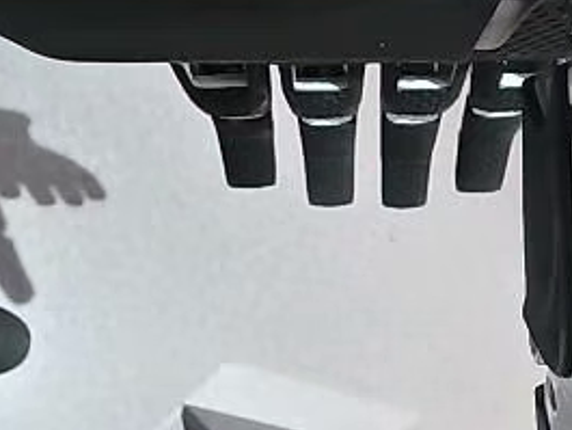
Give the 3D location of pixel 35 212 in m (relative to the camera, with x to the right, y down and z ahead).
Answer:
(-0.206, 0.000, 0.614)

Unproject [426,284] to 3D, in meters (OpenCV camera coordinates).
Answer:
(0.170, 0.085, 0.827)

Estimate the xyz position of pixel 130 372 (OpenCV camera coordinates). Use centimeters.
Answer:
(-13.7, 14.3, 63.9)

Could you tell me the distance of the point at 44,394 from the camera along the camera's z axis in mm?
602

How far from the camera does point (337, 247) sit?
76.5 cm

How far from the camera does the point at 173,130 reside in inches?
26.77

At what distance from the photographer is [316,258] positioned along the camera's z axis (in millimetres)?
749

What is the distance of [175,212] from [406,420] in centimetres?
36.5

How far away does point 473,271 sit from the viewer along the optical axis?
86.9 centimetres

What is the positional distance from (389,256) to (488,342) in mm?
201

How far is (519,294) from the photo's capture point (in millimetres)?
907

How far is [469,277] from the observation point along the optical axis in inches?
34.00

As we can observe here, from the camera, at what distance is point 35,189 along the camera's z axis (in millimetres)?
616

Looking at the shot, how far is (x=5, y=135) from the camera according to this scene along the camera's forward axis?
0.61m
